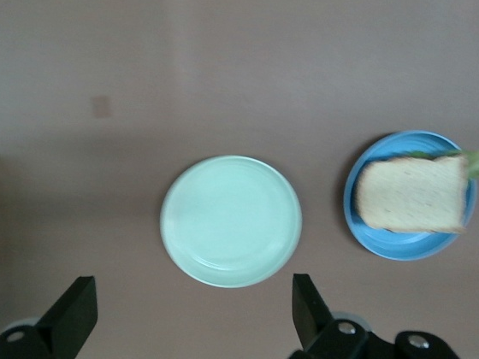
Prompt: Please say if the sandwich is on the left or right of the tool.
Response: right

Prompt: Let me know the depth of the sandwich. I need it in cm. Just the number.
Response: 46.0

